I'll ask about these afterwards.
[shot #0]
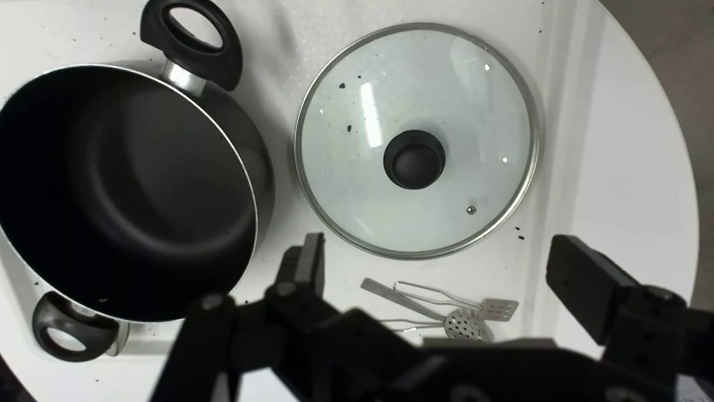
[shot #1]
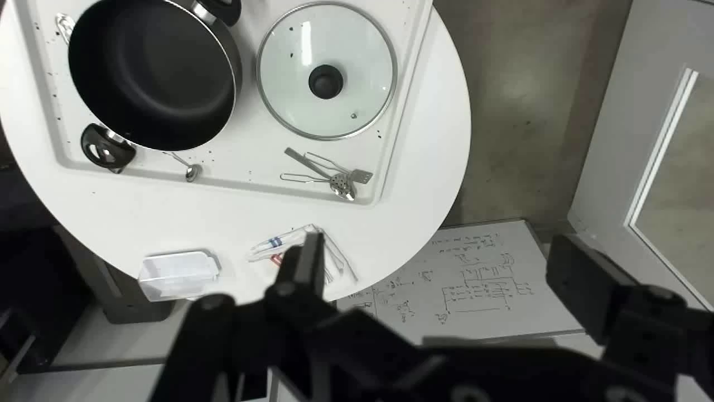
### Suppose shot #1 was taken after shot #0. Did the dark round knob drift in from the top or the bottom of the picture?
the bottom

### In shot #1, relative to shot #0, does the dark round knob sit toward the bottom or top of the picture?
top

